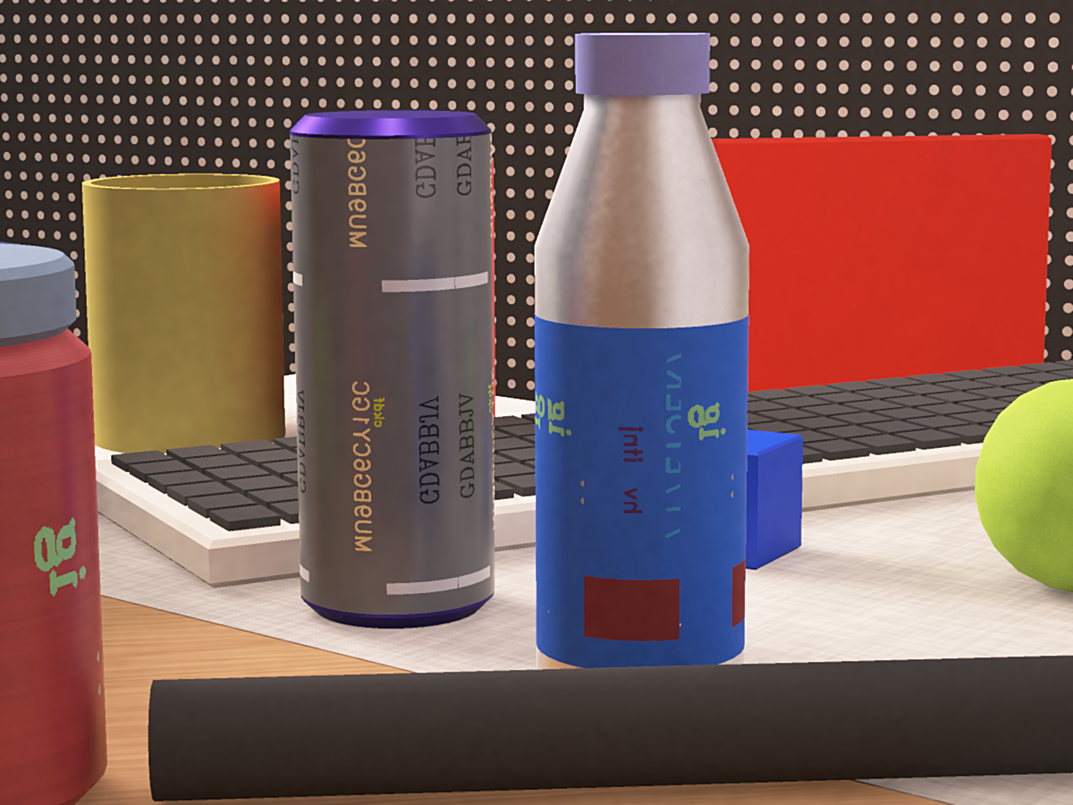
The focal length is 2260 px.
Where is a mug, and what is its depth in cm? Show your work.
Location: (184, 309)
Edges: (87, 315), (281, 310)
Size in the image = sqrt((281 - 87)^2 + (315 - 310)^2) = 194 px
Physical size ≈ 7.1 cm
Distance from the camera = focal length * physical size / size in the image = 2260 * 7.1 / 194 = 82.7 cm
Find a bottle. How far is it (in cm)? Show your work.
Location: (641, 373)
Edges: (535, 351), (747, 351)
Size in the image = 747 - 535 = 212 px
Physical size ≈ 4.8 cm
Distance from the camera = focal length * physical size / size in the image = 2260 * 4.8 / 212 = 51.2 cm
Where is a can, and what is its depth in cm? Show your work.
Location: (393, 365)
Edges: (390, 110), (395, 628)
Size in the image = sqrt((395 - 390)^2 + (628 - 110)^2) = 518 px
Physical size ≈ 13.5 cm
Distance from the camera = focal length * physical size / size in the image = 2260 * 13.5 / 518 = 58.9 cm
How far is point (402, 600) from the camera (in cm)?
59.3
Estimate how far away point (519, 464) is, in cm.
72.6
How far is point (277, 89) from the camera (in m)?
4.67
